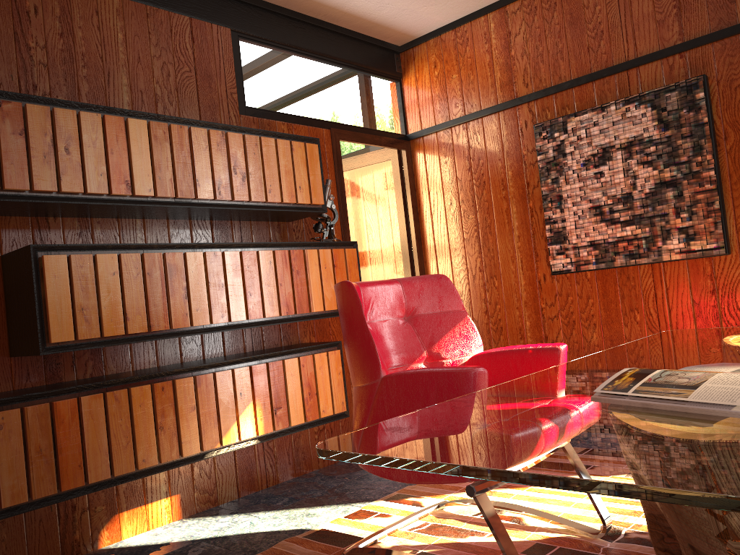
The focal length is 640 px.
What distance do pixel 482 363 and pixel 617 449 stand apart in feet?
4.86

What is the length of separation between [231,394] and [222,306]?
381mm

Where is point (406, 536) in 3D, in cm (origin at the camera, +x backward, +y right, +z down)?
(-234, 13, 95)

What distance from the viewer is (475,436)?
106 cm

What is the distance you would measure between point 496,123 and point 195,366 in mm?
2343

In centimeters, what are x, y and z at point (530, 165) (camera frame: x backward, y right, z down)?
(-376, 94, -66)

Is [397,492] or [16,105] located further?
[397,492]

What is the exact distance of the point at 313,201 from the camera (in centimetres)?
323

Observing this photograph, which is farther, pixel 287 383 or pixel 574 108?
pixel 574 108

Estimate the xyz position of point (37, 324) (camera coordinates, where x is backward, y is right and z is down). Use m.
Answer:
(-2.23, -1.16, 0.16)

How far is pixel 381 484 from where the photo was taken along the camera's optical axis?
3.06 meters

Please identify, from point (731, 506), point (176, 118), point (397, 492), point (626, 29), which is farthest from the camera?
point (626, 29)

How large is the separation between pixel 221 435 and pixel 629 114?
254 cm

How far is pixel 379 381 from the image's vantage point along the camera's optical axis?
2037 millimetres

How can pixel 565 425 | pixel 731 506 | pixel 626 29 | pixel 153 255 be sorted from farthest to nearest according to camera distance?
pixel 626 29 → pixel 153 255 → pixel 565 425 → pixel 731 506

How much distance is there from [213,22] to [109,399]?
199 cm

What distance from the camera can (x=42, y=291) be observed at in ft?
7.44

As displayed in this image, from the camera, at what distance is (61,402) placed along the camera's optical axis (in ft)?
7.36

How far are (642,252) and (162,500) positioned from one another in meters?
2.60

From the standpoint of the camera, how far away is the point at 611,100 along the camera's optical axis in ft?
11.2

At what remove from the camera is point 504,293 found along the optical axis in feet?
12.9

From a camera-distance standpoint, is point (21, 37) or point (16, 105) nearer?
point (16, 105)

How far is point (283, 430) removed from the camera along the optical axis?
297 cm
